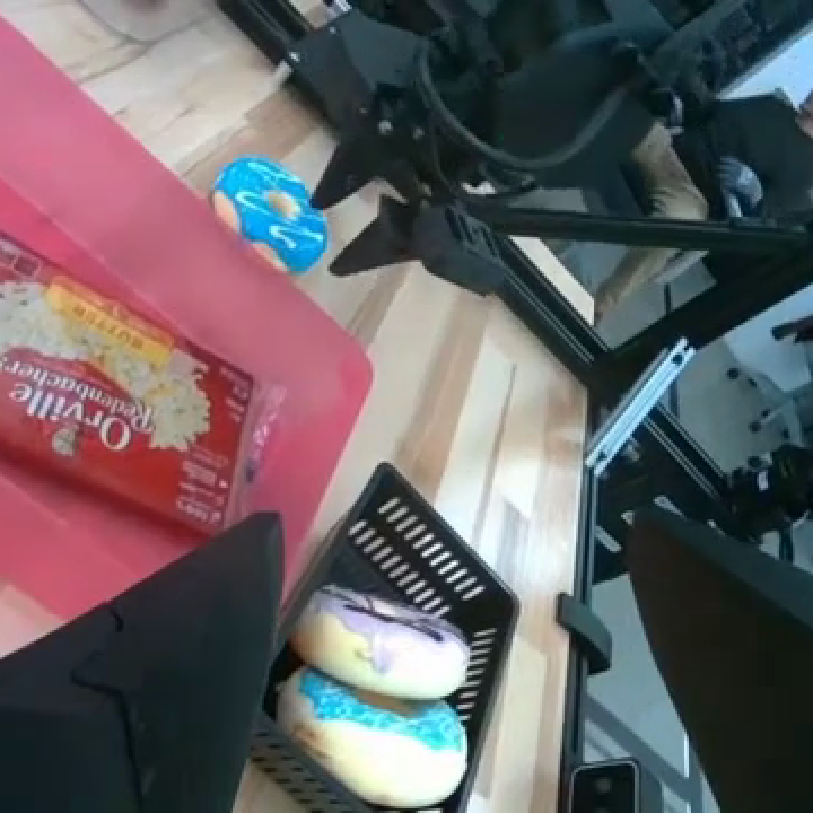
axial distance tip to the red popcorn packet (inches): 7.9
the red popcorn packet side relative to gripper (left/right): left
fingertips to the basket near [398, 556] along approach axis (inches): 9.8
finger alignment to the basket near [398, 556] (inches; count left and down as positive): 0.5, 6.0
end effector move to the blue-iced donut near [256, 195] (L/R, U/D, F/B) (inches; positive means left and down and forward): 4.1, -1.1, 15.3
